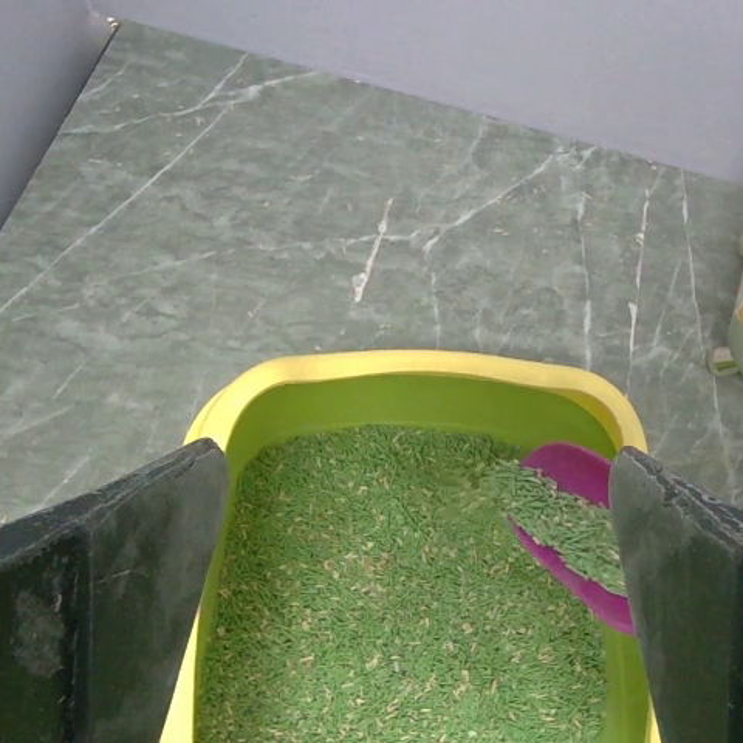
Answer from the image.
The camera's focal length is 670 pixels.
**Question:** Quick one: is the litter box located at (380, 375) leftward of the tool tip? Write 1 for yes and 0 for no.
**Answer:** 1

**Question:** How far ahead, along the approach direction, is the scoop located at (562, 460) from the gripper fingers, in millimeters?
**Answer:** 104 mm

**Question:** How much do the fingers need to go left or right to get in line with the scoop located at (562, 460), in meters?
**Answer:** Right: 0.066 m

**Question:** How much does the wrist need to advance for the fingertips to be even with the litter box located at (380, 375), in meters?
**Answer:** 0.172 m

